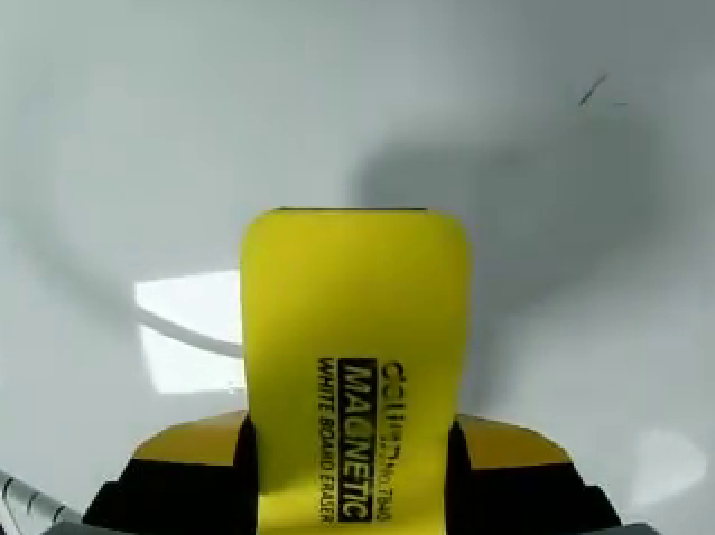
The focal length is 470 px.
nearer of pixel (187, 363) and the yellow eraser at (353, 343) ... the yellow eraser at (353, 343)
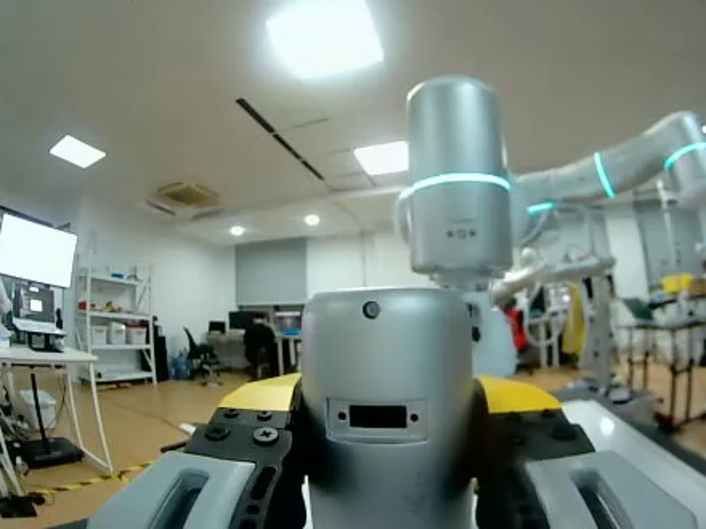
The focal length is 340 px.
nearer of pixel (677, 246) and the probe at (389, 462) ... the probe at (389, 462)
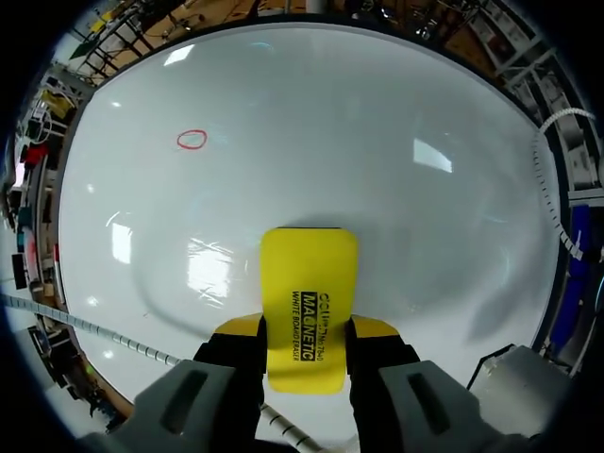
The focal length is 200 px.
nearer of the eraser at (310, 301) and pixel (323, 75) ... the eraser at (310, 301)
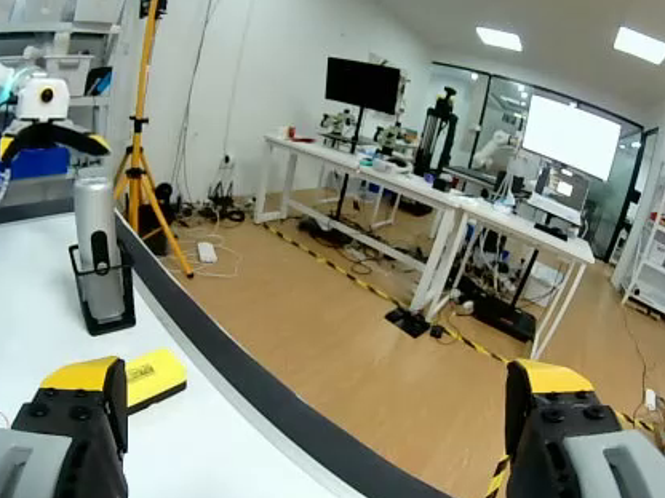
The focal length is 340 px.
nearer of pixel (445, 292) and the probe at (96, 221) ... the probe at (96, 221)
